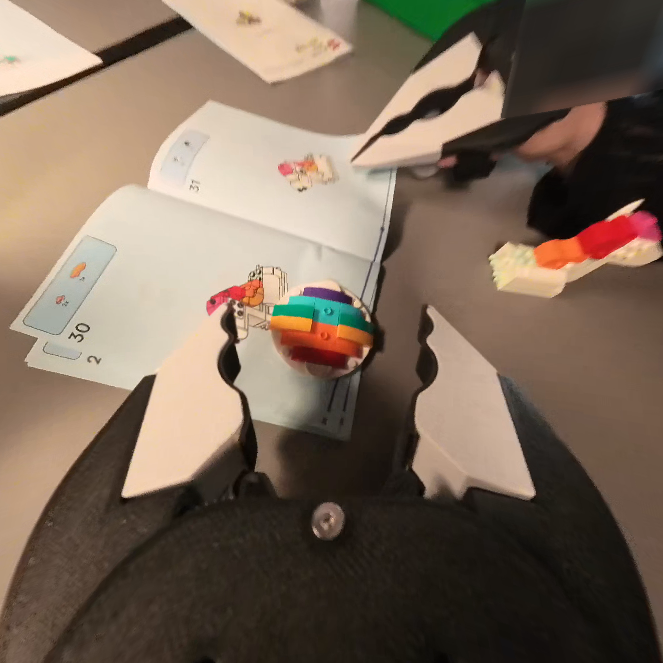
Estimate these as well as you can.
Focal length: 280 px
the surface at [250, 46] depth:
29 cm
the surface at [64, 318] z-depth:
15 cm
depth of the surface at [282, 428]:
15 cm
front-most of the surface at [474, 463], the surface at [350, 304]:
the surface at [474, 463]
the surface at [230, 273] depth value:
18 cm
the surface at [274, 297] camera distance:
18 cm
